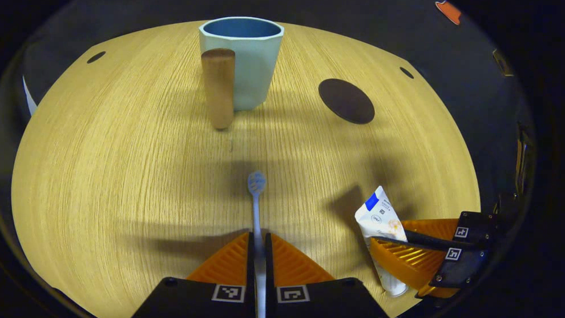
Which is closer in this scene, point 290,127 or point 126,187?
point 126,187

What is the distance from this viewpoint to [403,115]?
30.0cm

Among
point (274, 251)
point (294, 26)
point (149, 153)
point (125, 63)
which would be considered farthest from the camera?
point (294, 26)

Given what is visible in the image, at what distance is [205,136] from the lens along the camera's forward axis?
18.4cm

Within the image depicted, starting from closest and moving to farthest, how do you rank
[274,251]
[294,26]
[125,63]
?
1. [274,251]
2. [125,63]
3. [294,26]

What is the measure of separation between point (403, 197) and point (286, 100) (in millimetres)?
223

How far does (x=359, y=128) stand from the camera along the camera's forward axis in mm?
243

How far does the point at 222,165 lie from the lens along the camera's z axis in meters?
0.174

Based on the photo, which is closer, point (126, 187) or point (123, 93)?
point (126, 187)

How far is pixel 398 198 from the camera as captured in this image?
208 millimetres

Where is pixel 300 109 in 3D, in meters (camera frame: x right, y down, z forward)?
(0.025, -0.073, 0.231)

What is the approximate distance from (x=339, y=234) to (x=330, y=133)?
138 mm

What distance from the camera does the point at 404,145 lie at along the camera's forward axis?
0.258 meters

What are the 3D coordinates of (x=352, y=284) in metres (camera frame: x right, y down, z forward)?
(0.039, 0.071, 0.066)

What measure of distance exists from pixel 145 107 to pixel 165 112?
0.039 m

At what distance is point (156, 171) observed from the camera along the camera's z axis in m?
0.152

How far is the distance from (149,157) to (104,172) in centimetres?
6.8

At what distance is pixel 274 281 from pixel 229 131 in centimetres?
17.2

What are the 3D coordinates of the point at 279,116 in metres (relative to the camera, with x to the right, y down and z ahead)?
(-0.002, -0.059, 0.218)

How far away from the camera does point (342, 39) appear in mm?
428

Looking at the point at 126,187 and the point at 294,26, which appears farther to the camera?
the point at 294,26

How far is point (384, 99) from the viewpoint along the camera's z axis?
30.9 cm

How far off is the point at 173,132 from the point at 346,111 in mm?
234
